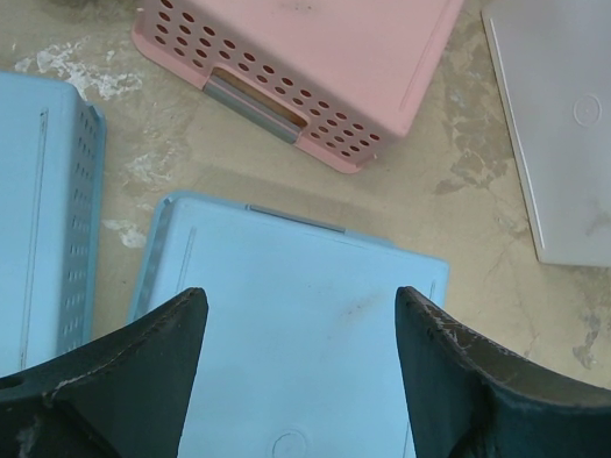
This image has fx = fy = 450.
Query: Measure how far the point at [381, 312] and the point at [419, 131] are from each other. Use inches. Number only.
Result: 7.7
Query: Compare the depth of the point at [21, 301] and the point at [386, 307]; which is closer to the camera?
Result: point at [21, 301]
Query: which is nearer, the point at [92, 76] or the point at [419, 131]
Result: point at [92, 76]
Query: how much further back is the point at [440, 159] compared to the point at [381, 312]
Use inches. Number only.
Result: 4.9
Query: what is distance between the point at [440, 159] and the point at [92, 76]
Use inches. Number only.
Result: 11.7
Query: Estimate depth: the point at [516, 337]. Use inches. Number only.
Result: 17.3
